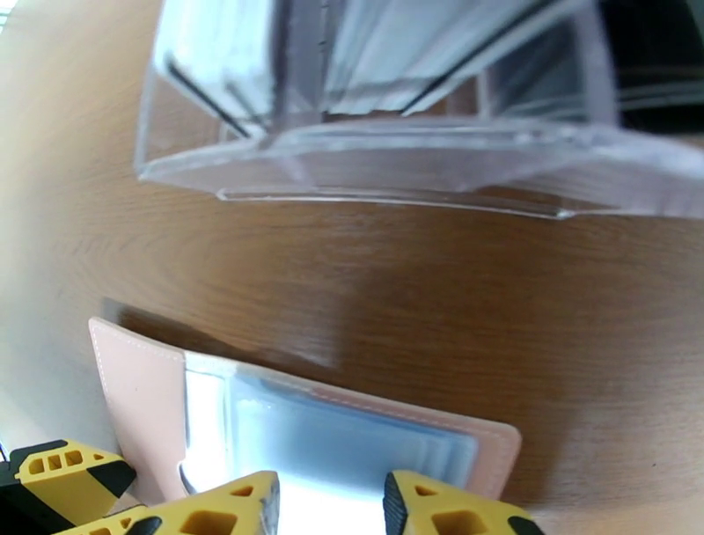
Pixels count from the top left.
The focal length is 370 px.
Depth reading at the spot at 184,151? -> 10.6 cm
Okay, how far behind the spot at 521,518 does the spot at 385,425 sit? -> 3.0 cm
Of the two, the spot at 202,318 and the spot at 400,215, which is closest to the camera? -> The spot at 400,215
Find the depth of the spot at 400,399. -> 9.6 cm
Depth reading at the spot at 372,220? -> 9.1 cm
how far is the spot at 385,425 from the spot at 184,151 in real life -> 10.3 cm
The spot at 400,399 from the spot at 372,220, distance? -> 4.7 cm
